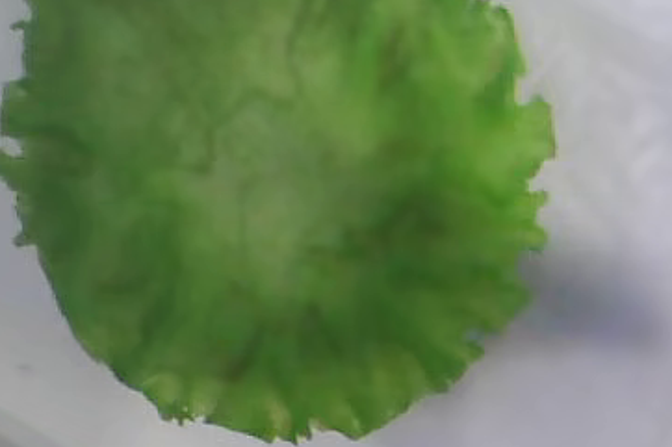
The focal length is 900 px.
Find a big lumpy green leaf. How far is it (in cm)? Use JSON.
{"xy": [271, 164], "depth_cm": 18.2}
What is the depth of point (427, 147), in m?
0.17
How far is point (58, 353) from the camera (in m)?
0.23
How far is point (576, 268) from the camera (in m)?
0.19
